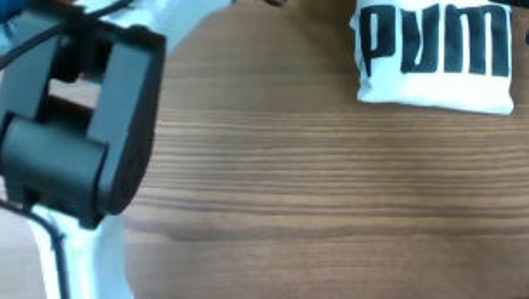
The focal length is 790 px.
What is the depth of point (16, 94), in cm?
50.1
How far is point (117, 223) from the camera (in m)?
0.598
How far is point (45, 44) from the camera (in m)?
0.498
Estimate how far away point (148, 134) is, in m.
0.529
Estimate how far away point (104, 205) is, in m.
0.502
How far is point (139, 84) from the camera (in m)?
0.491
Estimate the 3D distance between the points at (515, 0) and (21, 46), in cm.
42.9
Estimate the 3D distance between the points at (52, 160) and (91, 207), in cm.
3.9
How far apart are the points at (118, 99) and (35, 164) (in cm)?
7.0
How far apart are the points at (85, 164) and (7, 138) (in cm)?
5.4
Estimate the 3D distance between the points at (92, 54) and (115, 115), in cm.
5.7
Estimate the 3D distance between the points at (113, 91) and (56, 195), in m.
0.082
